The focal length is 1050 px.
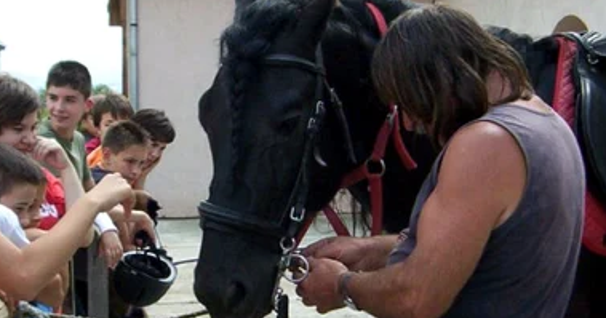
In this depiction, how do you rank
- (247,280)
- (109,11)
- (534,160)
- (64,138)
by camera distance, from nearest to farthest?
1. (534,160)
2. (247,280)
3. (64,138)
4. (109,11)

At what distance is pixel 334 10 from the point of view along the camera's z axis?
8.80 ft

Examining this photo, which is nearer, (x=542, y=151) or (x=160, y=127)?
(x=542, y=151)

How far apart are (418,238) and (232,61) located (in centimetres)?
79

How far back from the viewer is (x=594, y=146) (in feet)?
8.44

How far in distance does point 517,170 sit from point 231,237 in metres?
0.76

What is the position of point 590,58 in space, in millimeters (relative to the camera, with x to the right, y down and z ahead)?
(734, -256, 2733)

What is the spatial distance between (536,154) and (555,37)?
2.96 ft

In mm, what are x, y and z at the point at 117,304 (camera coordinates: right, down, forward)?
(-803, 629, 4489)

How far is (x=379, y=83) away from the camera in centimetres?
205

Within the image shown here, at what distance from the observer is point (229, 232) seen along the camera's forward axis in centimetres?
240

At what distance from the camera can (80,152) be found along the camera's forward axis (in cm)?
513

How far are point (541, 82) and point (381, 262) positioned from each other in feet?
2.21

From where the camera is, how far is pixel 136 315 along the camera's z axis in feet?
16.3

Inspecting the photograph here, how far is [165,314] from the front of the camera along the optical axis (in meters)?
8.00

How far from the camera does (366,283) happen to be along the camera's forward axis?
203 centimetres

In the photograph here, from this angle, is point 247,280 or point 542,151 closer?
point 542,151

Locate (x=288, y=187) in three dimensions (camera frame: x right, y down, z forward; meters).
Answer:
(-0.03, 0.07, 2.46)

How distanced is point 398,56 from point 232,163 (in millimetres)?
591

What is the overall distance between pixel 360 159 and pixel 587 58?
0.65 m

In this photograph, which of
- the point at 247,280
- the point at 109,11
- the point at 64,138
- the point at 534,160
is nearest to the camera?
the point at 534,160

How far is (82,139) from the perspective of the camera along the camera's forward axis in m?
5.21

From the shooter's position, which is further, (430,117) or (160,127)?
(160,127)
